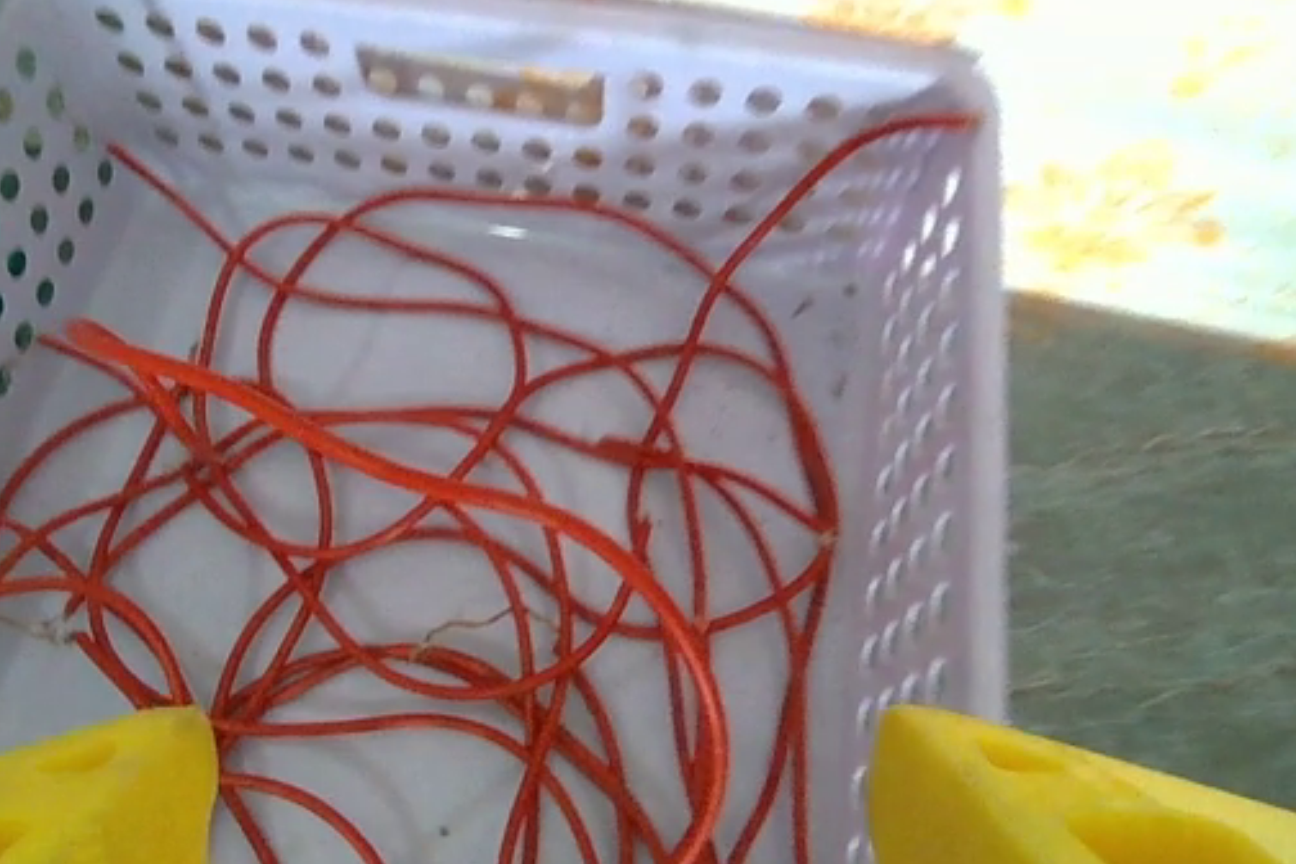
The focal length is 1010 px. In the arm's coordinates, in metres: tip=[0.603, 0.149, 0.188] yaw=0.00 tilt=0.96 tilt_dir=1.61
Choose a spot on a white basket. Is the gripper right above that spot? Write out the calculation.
White basket: pixel (276, 83)
Spot straight below the gripper: (578, 861)
Offset right in the picture ≈ -0.082 m
Offset up in the picture ≈ 0.198 m
Picture right, in the arm's axes = (cos(yaw), sin(yaw)) = (cos(0.00), sin(0.00)) = (1.000, 0.000)
Picture up, in the arm's axes = (-sin(yaw), cos(yaw)) = (0.000, 1.000)
Move = offset right · picture right + offset up · picture up = -0.082 · (1.000, 0.000) + 0.198 · (0.000, 1.000) = (-0.082, 0.198) m
New position = tip + move = (0.603, 0.149) + (-0.082, 0.198) = (0.521, 0.347) m
Distance to move = √((-0.082)² + 0.198²) = 0.214 m
Lined up (within 0.02 m)? 0.214 ≥ 0.02, so no
